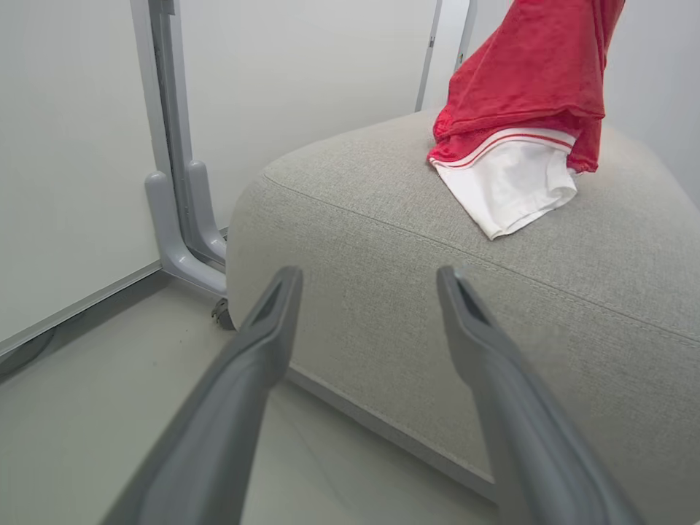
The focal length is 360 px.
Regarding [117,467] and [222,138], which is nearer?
[117,467]

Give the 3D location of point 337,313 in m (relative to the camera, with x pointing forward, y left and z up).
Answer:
(0.366, 0.011, -0.052)

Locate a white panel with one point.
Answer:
[447,58]

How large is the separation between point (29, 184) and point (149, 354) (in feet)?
0.962

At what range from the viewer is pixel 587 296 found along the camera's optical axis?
26.0 centimetres

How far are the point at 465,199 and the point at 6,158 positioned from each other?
52.3 centimetres

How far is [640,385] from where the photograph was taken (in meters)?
0.240

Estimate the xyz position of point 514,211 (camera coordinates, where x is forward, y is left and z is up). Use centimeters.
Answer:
(31.1, -15.0, 4.7)

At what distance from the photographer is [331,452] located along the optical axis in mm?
490

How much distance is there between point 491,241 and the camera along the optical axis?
0.296 m

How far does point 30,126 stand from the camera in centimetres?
43.4

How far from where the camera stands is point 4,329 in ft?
1.612

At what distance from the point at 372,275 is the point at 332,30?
29.62 inches

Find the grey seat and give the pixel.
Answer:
(497, 314)

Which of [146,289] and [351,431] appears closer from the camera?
[351,431]

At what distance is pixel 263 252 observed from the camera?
39.7 cm

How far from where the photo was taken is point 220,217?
77.5 cm

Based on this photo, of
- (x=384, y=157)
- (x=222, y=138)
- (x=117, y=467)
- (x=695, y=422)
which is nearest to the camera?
(x=695, y=422)

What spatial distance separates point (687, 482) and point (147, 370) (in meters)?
0.660
